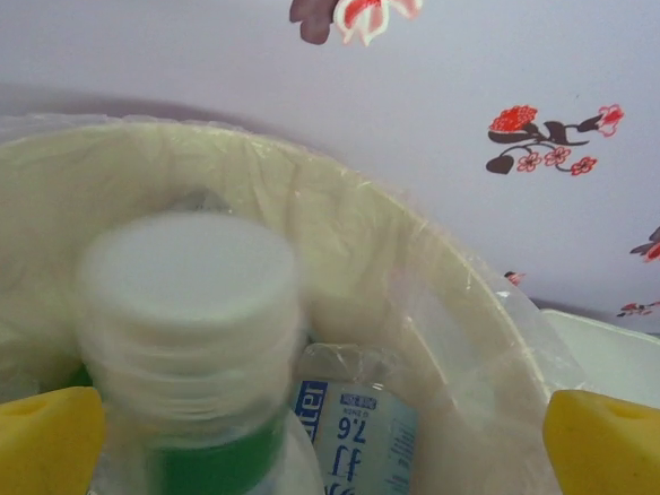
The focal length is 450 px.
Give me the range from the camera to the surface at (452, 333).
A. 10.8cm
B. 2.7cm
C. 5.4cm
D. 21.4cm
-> D
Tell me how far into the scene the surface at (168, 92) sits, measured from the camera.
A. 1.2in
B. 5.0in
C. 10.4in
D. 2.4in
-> C
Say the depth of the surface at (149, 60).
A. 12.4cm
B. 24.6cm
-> B
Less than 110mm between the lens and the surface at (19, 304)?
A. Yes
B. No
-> B
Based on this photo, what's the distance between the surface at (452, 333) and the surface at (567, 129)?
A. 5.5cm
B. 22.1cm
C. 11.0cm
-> B
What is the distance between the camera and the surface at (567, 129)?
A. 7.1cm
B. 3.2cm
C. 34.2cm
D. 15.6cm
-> C
